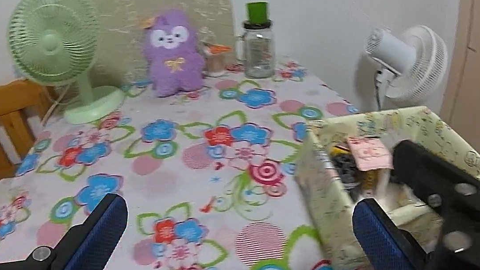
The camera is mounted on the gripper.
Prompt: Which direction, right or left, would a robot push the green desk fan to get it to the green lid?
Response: right

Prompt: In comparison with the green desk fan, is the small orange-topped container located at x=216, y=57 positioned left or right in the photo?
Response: right

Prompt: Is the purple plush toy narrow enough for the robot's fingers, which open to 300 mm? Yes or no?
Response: yes

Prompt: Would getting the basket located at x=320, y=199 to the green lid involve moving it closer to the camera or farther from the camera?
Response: farther

